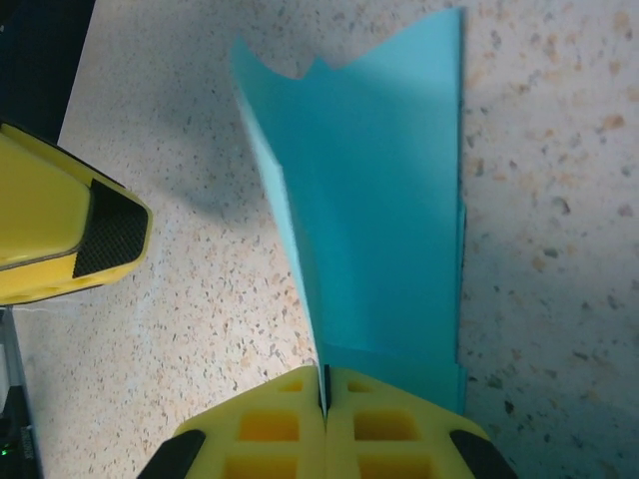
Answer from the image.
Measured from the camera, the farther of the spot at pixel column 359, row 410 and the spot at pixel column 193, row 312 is the spot at pixel column 193, row 312.
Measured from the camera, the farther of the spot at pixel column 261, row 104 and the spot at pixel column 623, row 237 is the spot at pixel column 261, row 104.
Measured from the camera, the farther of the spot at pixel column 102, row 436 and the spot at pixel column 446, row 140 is the spot at pixel column 102, row 436.
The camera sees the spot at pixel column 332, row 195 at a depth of 0.132 metres.
